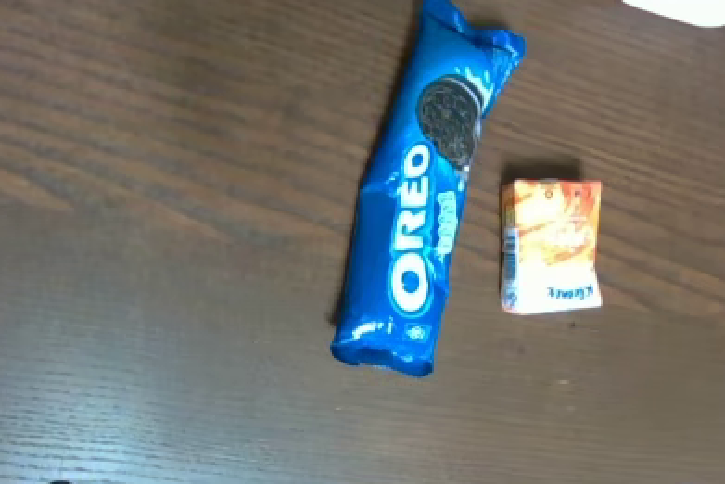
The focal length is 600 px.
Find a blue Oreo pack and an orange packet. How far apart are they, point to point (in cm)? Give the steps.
Blue Oreo pack: pixel (464, 62), depth ≈ 31.0 cm
Orange packet: pixel (551, 208), depth ≈ 33.1 cm
Difference across the image ≈ 8.9 cm
Depth difference = 33.1 - 31.0 = 2.1 cm
Straight-line distance = √(difference across the image² + depth difference²) = √(8.9² + 2.1²) = 9.1 cm
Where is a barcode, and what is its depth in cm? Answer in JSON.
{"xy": [508, 230], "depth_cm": 33.8}
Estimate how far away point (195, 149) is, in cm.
30.5
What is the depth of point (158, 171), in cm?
30.1
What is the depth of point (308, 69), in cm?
31.7
